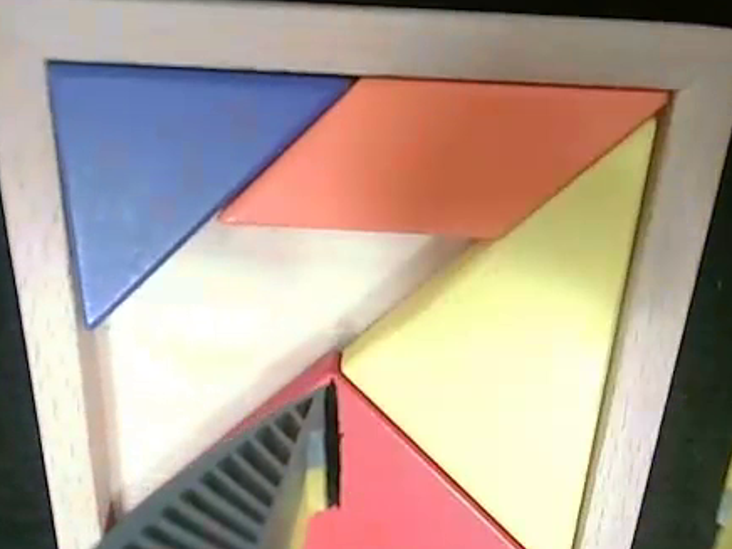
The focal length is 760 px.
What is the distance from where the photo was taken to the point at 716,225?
0.13 metres

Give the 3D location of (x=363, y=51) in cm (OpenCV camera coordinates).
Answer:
(0.0, -3.5, 12.1)

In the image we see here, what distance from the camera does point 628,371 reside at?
0.470 feet

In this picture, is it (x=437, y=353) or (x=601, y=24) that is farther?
(x=437, y=353)

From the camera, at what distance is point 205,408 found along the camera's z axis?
152 millimetres

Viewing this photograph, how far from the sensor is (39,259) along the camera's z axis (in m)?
0.14

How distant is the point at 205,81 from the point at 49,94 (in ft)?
0.08

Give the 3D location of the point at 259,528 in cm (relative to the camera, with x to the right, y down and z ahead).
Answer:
(-1.3, 3.1, 9.4)

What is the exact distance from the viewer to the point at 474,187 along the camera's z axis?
5.05 inches

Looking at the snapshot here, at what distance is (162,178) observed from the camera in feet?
0.43

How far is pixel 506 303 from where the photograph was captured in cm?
13.9

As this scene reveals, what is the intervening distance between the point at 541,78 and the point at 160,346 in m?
0.09

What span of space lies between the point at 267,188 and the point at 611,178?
0.190 ft

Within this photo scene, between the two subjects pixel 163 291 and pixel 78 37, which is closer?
pixel 78 37

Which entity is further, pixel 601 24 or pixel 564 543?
pixel 564 543

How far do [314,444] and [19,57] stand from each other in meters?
0.08

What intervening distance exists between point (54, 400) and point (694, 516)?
0.13 m

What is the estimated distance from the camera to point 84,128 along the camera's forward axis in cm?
12.7

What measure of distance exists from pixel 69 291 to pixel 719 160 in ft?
0.38

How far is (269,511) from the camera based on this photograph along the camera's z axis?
97mm

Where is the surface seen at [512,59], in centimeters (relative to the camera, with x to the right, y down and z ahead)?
(2.3, -3.4, 12.2)
